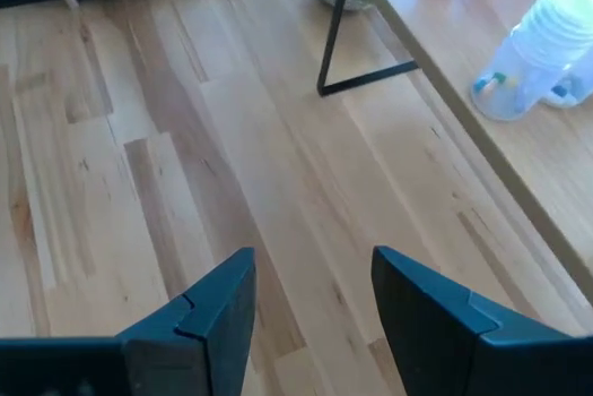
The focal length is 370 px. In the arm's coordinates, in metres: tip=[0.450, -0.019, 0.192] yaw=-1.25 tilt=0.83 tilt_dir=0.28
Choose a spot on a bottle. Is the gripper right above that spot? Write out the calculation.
Bottle: at (567, 22)
Spot straight below the gripper: (286, 338)
Offset right in the image ≈ 0.110 m
Offset up in the image ≈ 0.106 m
Image right, in the arm's axes = (cos(yaw), sin(yaw)) = (cos(-1.25), sin(-1.25)) = (0.315, -0.949)
Image up, in the arm's axes = (-sin(yaw), cos(yaw)) = (0.949, 0.315)
Move = offset right · image right + offset up · image up = 0.110 · (0.315, -0.949) + 0.106 · (0.949, 0.315) = (0.135, -0.071) m
Target = tip + move = (0.450, -0.019) + (0.135, -0.071) = (0.585, -0.090) m
Distance to move = √(0.135² + (-0.071)²) = 0.153 m
Lined up (within 0.02 m)? 0.153 ≥ 0.02, so no
